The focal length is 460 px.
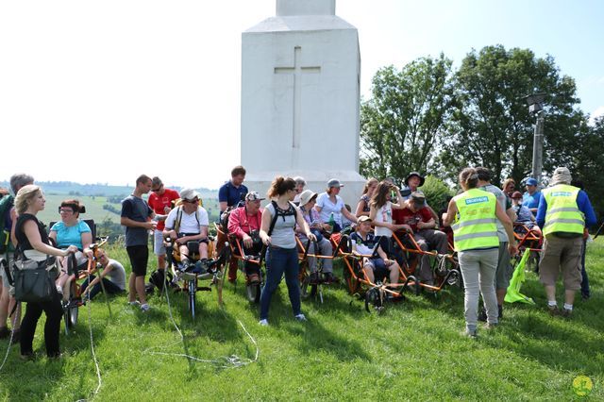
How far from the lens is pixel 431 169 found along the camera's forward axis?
3262cm

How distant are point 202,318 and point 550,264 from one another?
4.54 metres

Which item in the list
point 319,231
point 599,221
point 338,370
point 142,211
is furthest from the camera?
point 599,221

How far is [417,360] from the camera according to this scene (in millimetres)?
4512

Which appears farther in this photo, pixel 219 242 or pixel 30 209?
pixel 219 242

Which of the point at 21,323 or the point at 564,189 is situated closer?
the point at 21,323

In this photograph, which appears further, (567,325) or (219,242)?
(219,242)

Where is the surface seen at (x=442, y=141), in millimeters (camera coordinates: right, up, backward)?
(9971, 4264, -32656)

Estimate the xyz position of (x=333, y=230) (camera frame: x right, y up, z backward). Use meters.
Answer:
(0.52, -0.49, -7.49)

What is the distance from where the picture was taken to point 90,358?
15.1ft

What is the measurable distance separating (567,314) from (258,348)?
13.1 feet

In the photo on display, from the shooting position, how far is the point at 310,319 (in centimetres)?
568

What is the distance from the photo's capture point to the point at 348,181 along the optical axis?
350 inches

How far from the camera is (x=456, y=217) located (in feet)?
18.1

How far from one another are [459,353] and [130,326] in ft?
12.3

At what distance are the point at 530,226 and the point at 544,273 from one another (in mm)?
2556

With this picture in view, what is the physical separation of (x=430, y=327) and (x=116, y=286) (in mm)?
4648

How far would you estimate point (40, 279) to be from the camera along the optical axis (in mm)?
4238

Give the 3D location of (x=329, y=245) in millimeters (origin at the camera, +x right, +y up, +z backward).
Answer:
(406, -654, -6699)

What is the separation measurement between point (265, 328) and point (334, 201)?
296 cm

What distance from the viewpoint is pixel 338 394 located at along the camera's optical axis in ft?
12.6

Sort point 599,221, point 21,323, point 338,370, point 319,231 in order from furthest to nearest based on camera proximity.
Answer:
point 599,221, point 319,231, point 21,323, point 338,370

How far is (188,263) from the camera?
5.78 m
